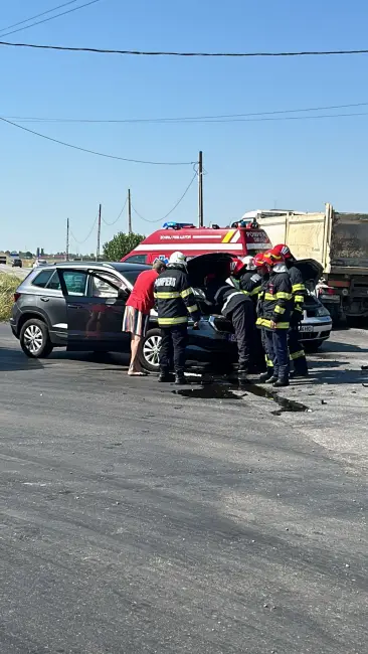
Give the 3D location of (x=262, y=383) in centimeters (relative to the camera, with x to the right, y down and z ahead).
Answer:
(110, 79, 1195)

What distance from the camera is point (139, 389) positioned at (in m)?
11.3

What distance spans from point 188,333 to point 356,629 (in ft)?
28.6

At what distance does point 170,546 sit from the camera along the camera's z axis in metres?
5.09

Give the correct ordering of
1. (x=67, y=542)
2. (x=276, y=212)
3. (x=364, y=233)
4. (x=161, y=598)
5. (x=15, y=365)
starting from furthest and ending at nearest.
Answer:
(x=276, y=212) → (x=364, y=233) → (x=15, y=365) → (x=67, y=542) → (x=161, y=598)

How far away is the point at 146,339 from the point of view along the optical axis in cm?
1278

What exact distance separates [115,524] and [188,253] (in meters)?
14.6

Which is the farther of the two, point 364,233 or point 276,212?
point 276,212

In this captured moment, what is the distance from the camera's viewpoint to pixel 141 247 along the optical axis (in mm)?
20719

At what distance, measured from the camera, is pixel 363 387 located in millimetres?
11430

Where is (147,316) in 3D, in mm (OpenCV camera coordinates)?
(-532, -153, 12445)

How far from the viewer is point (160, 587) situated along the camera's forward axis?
446 cm

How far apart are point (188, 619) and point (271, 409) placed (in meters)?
6.05

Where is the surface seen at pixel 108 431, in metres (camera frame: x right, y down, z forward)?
(-0.75, 1.03, 8.52)

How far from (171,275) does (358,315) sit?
386 inches

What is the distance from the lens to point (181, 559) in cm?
487

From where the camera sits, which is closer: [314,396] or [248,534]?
[248,534]

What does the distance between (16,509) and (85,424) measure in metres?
3.13

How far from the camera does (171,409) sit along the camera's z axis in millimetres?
9898

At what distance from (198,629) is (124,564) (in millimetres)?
914

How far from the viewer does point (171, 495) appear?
243 inches

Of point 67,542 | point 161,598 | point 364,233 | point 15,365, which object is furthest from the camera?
point 364,233

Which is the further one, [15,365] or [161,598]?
[15,365]
